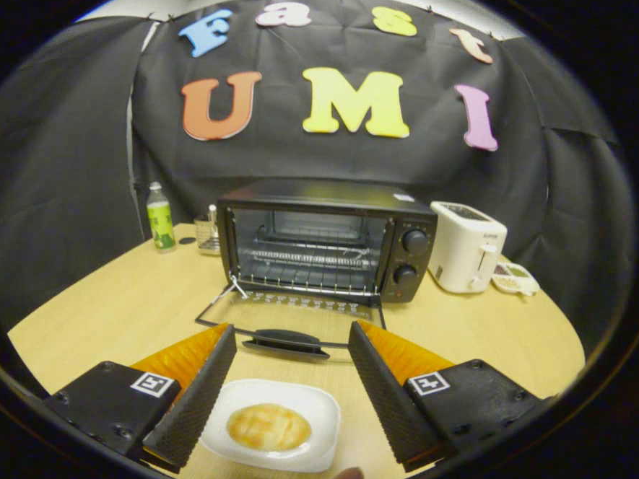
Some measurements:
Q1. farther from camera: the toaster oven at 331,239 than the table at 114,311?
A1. yes

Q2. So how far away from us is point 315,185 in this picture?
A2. The depth is 0.488 m.

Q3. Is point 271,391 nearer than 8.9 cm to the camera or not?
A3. no

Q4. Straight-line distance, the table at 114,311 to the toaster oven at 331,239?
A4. Roughly 0.509 m.

